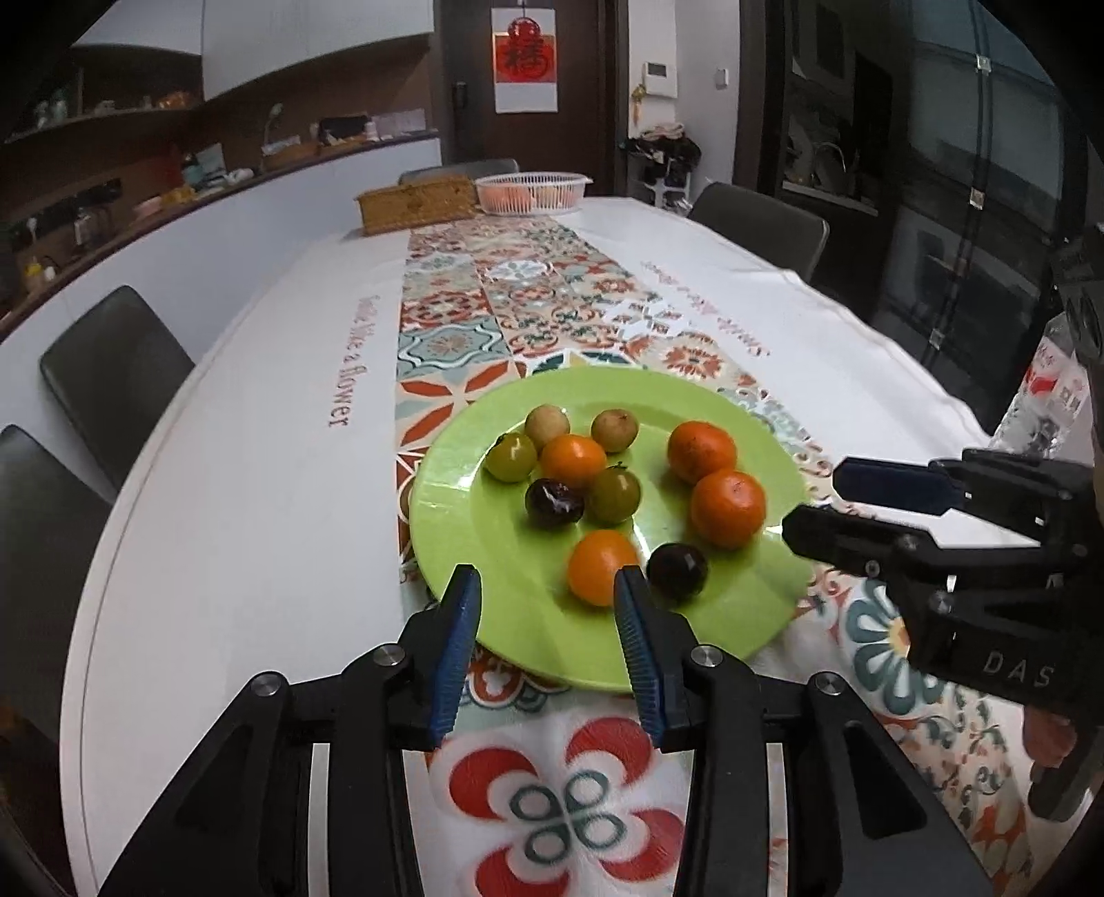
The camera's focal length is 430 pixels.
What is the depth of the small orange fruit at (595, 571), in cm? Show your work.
True size ≈ 3.3 cm
Edge pixels: (579, 598), (620, 532)
Size in pixels = √((620 - 579)² + (598 - 532)²) = 78 px
Depth = focal length · true size / size in pixels = 430 · 3.3 / 78 = 18.2 cm
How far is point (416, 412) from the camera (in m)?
0.30
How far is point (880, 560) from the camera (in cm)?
9.3
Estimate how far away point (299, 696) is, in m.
0.07
